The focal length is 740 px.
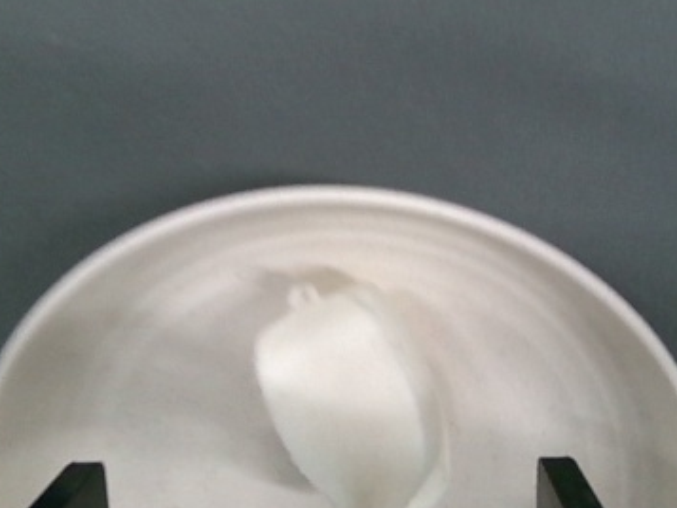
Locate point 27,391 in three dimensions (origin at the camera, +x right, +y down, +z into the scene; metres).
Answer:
(-0.081, 0.036, 0.197)

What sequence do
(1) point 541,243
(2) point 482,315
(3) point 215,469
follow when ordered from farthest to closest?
(3) point 215,469 > (2) point 482,315 > (1) point 541,243

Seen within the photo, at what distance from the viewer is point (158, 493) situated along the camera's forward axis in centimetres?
21.8

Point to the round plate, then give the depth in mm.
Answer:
(141, 317), 194 mm

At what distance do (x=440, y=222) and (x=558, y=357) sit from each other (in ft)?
0.17

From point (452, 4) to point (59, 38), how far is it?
0.329 ft

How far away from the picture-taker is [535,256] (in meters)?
0.18

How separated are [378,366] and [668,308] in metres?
0.08

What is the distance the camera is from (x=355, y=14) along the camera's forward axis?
0.18 m

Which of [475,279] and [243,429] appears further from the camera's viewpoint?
[243,429]

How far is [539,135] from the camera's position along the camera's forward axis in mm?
184

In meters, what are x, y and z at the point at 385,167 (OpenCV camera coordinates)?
(0.013, -0.023, 0.191)

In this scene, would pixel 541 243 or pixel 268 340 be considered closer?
pixel 541 243

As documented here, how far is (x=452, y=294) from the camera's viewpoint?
194 mm

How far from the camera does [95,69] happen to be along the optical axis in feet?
0.63

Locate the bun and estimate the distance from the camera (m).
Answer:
[349, 421], 0.199 m

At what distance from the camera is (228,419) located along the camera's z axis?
209 mm

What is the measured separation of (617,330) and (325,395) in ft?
0.25

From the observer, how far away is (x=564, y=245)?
0.630ft
